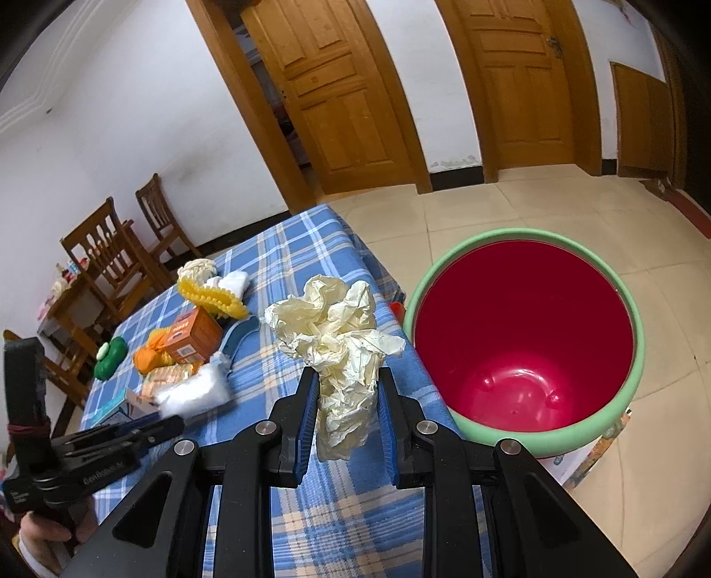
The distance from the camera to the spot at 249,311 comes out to 29.8 cm.
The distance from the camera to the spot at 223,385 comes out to 19.9 cm.
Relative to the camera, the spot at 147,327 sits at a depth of 39.7 cm.
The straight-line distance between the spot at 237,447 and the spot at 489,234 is 30.9 cm.
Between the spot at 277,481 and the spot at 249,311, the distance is 25.5 cm.
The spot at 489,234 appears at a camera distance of 27.7 cm.
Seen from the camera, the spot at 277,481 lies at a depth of 6.3 cm.
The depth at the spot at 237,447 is 6.5 cm.
